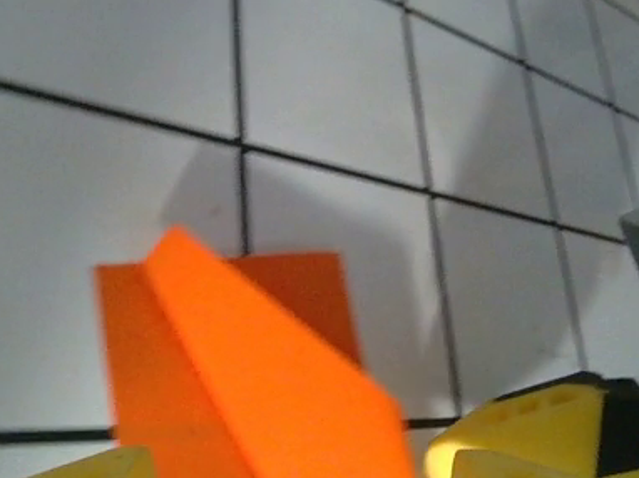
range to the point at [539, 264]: 340 millimeters.
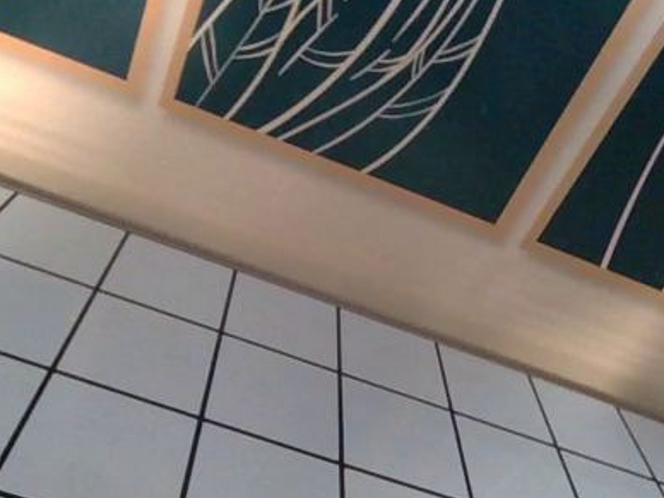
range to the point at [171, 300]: 525 millimeters.
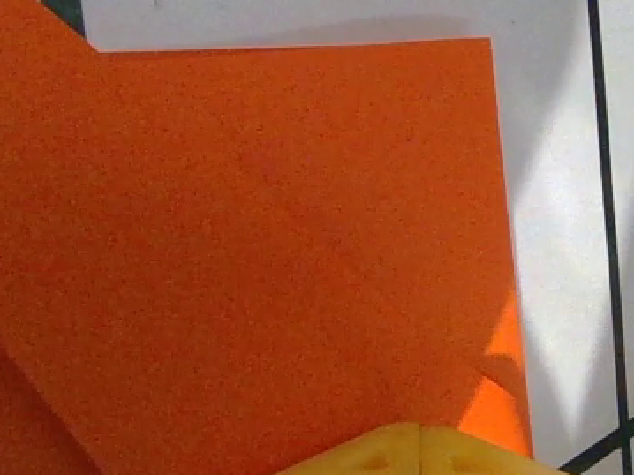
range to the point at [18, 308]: 66 millimeters.
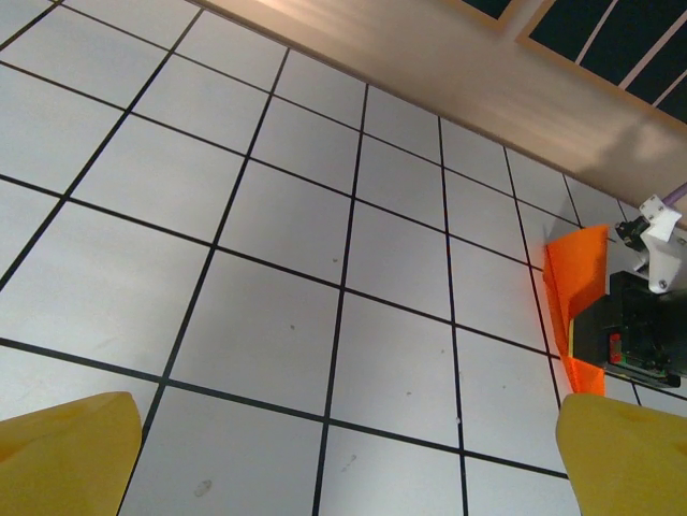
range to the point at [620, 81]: 516 millimeters.
